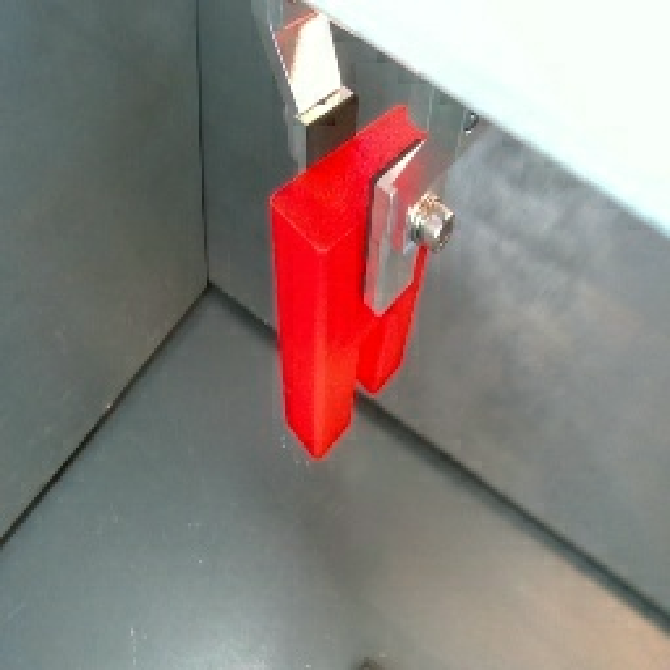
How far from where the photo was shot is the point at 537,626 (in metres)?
0.255

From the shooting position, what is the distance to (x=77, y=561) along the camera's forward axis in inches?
9.63

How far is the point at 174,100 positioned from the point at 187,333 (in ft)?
0.445

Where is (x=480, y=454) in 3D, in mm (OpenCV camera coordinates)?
(106, 60, 283)

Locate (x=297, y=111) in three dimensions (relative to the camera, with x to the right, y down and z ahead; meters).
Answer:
(-0.010, -0.055, 0.131)

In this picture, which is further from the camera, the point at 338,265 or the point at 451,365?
the point at 451,365

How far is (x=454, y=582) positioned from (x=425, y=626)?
29mm

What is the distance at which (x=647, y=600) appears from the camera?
0.857 feet

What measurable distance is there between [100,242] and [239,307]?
4.27 inches

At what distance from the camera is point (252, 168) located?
1.054 ft

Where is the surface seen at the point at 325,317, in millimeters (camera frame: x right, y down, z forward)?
(0, -5, 138)

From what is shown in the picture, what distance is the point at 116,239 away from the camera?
286mm

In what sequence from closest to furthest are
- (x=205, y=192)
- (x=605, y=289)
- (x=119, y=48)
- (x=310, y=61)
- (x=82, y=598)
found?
(x=310, y=61), (x=82, y=598), (x=605, y=289), (x=119, y=48), (x=205, y=192)

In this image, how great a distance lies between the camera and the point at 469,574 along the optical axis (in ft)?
0.868

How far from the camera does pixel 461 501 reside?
287mm

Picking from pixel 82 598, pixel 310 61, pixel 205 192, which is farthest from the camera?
pixel 205 192

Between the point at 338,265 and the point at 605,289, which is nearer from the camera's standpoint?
the point at 338,265

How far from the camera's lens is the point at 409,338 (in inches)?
11.58

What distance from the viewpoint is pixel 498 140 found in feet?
0.888

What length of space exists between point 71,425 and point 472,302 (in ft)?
0.901

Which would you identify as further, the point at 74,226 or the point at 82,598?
the point at 74,226

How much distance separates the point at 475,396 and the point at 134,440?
236mm

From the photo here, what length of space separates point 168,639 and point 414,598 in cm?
14.7
